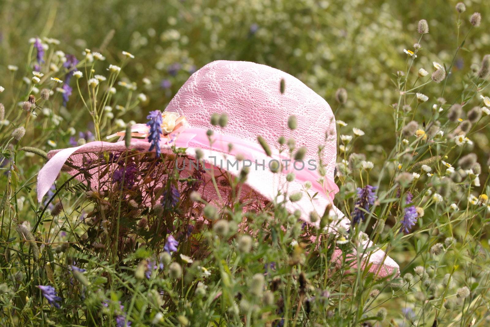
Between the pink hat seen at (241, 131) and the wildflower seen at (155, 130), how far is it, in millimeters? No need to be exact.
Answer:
140
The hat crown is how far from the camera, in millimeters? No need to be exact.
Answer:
885
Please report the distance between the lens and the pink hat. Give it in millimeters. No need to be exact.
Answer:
878
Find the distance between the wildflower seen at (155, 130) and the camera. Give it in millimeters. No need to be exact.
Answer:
762
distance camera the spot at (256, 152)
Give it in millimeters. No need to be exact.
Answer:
844
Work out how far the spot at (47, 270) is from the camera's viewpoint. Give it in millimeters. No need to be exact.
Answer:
799
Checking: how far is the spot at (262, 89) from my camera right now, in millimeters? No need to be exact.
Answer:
893
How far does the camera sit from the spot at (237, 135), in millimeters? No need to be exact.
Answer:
875
